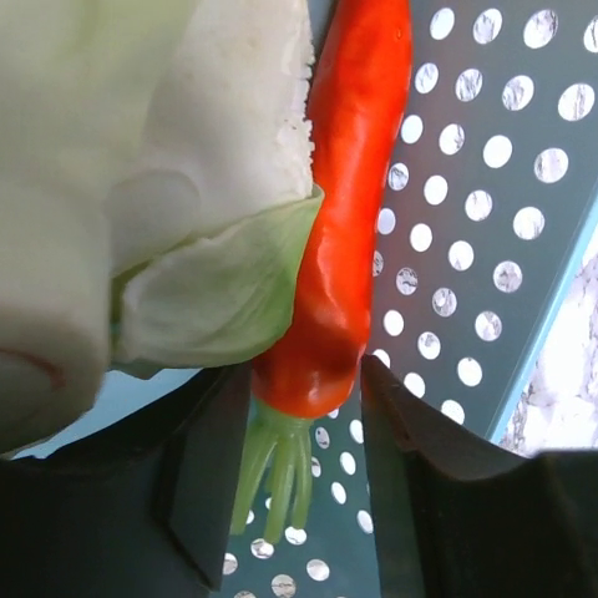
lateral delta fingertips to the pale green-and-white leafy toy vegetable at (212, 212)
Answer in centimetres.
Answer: 1.2 cm to the left
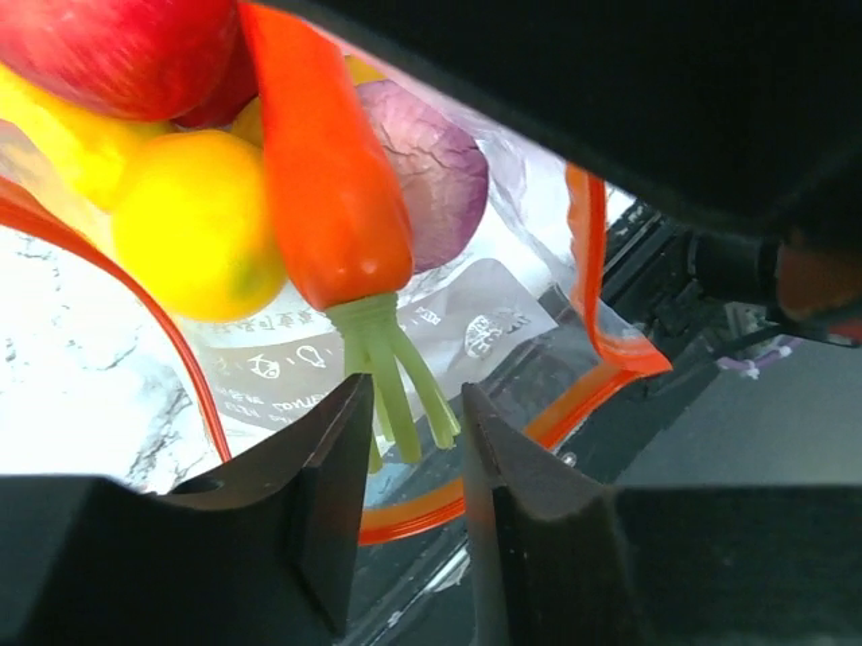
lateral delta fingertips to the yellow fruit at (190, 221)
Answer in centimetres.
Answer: 7.1 cm to the left
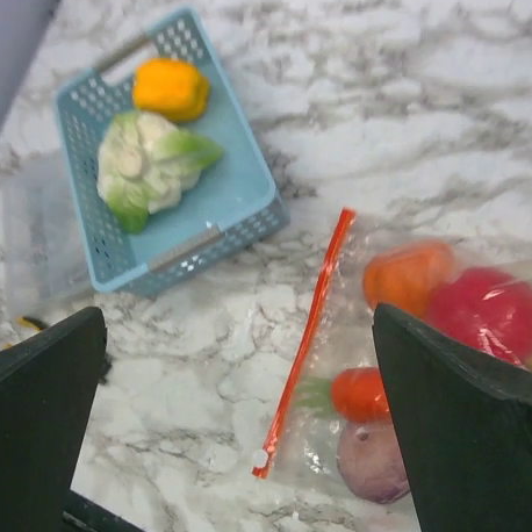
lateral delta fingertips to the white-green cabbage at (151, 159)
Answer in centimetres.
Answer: 10.4 cm to the left
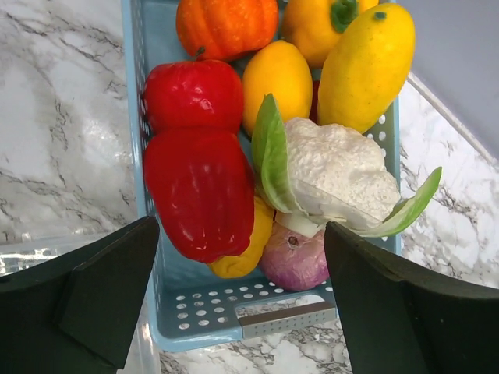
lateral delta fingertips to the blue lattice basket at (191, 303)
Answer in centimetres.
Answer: 4.5 cm to the left
